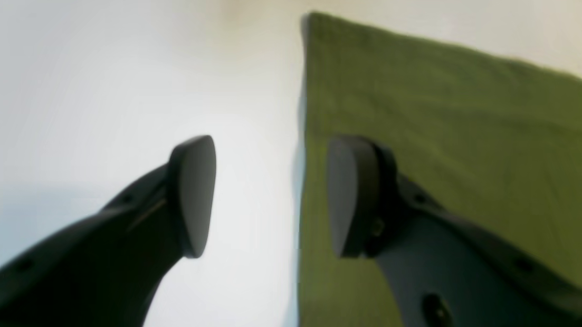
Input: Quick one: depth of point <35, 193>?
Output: 7.1 inches.
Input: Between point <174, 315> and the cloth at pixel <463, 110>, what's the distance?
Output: 10.8 inches.
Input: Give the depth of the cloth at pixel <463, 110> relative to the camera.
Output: 10.0 inches.
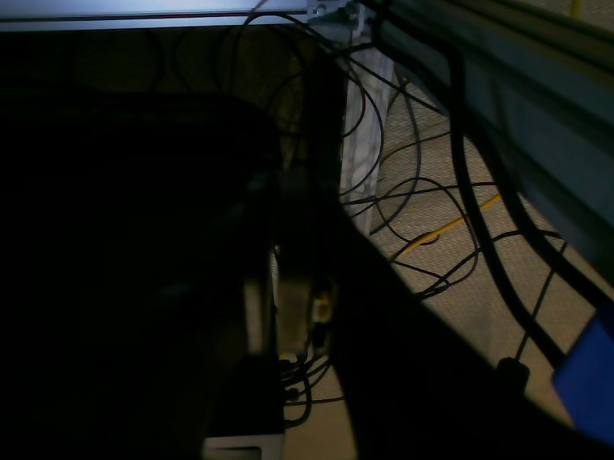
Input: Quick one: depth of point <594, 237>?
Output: 6.7 inches.
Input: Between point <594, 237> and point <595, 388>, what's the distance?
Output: 2.2 inches.
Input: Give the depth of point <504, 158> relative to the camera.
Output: 8.3 inches.
